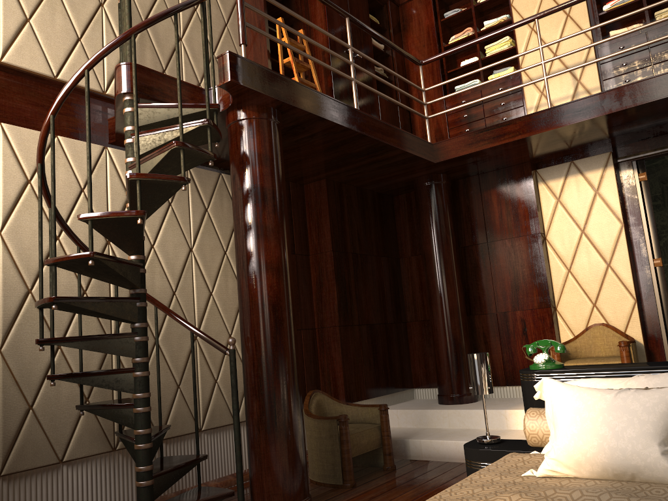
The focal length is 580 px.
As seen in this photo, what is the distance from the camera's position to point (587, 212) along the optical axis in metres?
4.61

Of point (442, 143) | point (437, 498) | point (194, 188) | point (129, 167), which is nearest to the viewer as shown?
point (437, 498)

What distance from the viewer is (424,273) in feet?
17.6

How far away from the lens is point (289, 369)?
3052 millimetres

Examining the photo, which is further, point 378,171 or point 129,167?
point 378,171

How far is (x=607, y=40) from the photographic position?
12.9 feet

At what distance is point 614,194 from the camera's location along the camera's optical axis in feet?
14.8

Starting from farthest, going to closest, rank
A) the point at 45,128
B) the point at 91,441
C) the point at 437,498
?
the point at 91,441, the point at 45,128, the point at 437,498

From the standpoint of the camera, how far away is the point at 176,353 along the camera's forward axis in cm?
363

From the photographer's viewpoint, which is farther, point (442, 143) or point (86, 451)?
point (442, 143)

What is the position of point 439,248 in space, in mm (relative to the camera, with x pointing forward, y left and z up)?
(4873, -887, 19)

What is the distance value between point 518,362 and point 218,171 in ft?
9.37

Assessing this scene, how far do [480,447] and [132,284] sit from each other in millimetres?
1761

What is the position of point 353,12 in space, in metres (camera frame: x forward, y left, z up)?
(5.22, -0.17, 2.15)

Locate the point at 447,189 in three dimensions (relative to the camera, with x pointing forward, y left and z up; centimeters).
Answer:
(498, -97, 53)

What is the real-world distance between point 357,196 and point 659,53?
2.60 m

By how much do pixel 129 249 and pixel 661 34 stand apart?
420cm

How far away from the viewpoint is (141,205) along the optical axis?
2517 millimetres

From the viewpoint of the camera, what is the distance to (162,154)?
2717mm

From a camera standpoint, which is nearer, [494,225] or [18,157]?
[18,157]

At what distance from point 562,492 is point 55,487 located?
8.20 feet

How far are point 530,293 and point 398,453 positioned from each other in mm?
1700

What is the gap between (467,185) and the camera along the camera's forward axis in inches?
203
